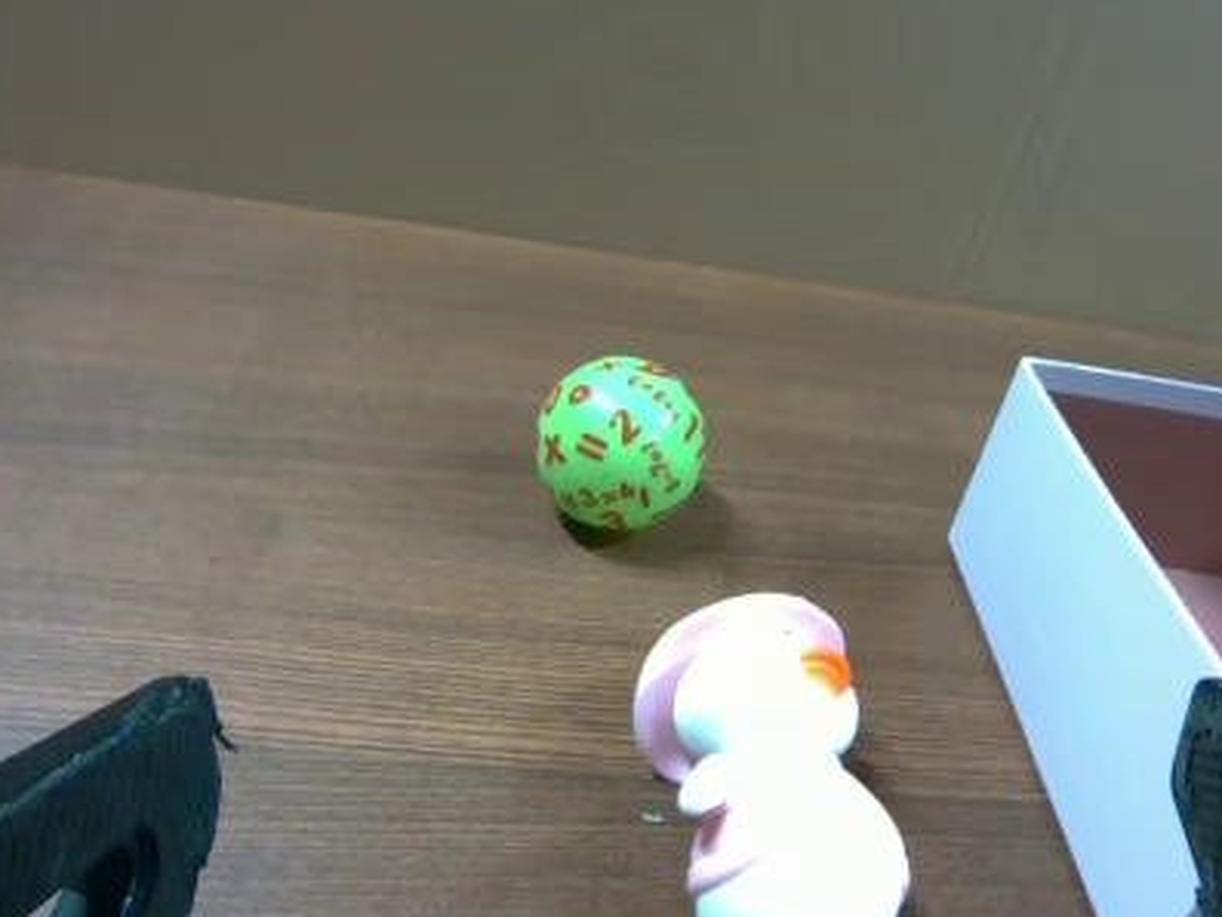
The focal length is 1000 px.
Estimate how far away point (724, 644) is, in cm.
28.3
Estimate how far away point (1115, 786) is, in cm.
27.8
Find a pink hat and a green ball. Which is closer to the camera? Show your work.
Pink hat: pixel (767, 607), depth ≈ 29.6 cm
Green ball: pixel (623, 429), depth ≈ 35.2 cm
Comparison: 29.6 < 35.2
Closer to the camera: pink hat
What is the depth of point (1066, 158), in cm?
60.9
